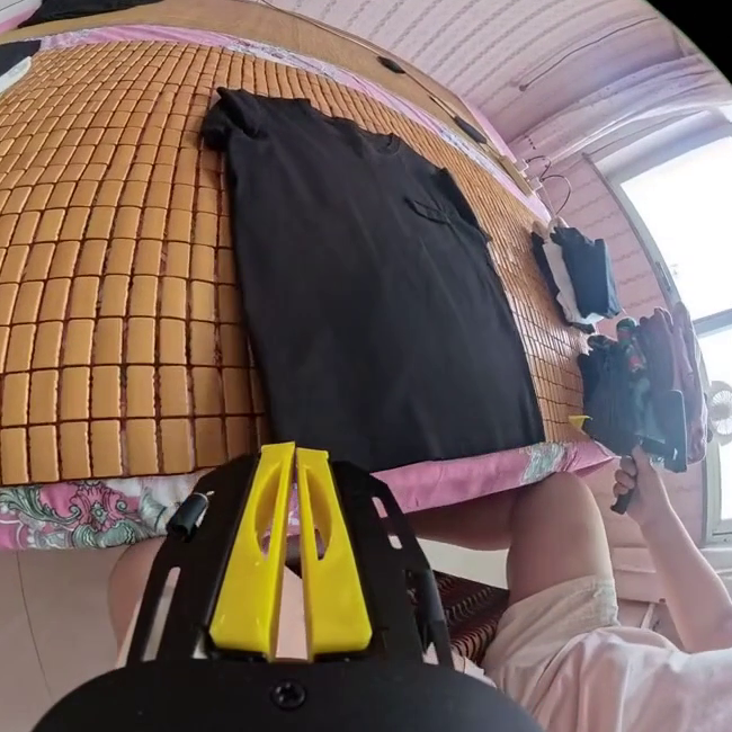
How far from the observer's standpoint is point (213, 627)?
0.045m

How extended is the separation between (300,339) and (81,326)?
19.4cm

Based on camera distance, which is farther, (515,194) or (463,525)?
(515,194)

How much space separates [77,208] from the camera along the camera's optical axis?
21.0 cm

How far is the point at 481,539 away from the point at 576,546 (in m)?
0.216

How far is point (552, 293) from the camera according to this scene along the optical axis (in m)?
0.867

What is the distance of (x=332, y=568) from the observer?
2.60 inches

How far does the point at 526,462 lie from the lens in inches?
20.01

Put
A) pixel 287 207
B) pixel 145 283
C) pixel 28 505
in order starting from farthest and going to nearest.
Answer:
pixel 287 207 → pixel 145 283 → pixel 28 505

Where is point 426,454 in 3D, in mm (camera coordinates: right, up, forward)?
(70, -97, 351)

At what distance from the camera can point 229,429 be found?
0.758 feet

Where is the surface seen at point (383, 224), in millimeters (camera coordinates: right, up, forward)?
(31, 209, 458)

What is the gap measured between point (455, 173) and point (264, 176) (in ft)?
2.020

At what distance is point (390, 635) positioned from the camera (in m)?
0.051

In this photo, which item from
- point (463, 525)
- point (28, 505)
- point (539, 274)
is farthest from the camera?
point (539, 274)

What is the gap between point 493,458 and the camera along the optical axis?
437 millimetres

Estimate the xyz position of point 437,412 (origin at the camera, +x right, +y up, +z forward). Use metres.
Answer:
(0.088, -0.054, 0.383)

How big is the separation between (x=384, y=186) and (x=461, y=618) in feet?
2.352

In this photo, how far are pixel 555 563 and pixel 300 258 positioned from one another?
1.974 feet

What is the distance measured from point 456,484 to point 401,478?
0.109m

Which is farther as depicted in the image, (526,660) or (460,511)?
(460,511)

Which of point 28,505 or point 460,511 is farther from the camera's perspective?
point 460,511

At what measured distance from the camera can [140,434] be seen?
0.187 metres
